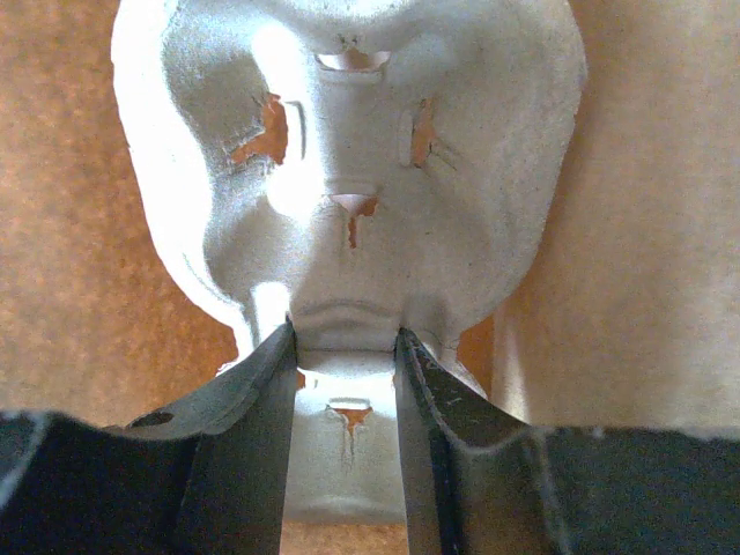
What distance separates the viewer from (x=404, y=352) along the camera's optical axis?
0.408ft

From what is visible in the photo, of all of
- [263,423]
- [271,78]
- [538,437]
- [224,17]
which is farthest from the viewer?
[271,78]

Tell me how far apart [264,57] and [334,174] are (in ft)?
0.130

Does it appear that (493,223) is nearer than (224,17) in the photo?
No

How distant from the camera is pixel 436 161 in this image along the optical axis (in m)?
0.140

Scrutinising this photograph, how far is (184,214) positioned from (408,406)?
80 mm

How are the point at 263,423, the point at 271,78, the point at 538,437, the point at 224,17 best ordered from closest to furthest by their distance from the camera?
1. the point at 538,437
2. the point at 263,423
3. the point at 224,17
4. the point at 271,78

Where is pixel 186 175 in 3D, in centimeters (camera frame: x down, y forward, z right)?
(-2.7, 11.6, -4.7)

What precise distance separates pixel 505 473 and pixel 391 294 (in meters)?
0.108

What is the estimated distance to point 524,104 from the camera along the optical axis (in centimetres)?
11.2

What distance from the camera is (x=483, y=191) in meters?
0.127

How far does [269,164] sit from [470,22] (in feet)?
0.229

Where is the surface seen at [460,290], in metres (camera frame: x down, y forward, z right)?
(0.003, 0.139, 0.028)

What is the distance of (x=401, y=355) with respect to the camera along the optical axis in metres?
0.126

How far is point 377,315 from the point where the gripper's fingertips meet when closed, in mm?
16

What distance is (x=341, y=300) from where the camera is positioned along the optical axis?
13.7cm

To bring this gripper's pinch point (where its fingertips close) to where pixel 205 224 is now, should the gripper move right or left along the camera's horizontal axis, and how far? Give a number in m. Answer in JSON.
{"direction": "left", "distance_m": 0.039}

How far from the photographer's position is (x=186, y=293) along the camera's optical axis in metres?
0.132

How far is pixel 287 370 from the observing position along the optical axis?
0.115 meters

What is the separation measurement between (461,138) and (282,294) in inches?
2.79

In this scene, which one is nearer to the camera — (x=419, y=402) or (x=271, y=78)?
(x=419, y=402)

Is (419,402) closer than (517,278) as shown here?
Yes

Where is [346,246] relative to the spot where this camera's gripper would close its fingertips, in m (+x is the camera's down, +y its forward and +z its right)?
(-0.028, -0.005, -0.001)

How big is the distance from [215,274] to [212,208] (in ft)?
0.065

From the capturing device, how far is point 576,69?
4.12 inches

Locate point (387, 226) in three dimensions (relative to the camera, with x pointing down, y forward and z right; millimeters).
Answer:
(-18, 146, 6)
